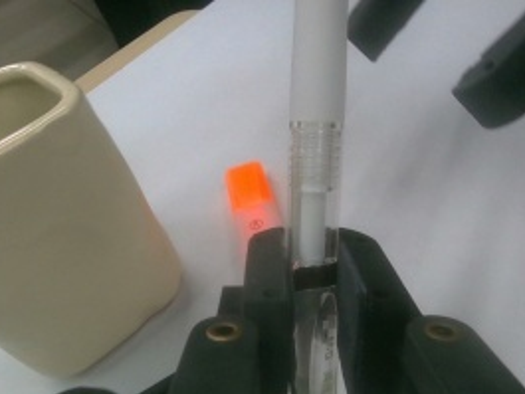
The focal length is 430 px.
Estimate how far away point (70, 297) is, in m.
0.168
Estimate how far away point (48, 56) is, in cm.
150.8
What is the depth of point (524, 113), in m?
0.130
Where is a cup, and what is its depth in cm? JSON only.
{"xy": [0, 210], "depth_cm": 13.6}
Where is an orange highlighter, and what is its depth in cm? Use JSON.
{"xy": [254, 206], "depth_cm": 23.1}
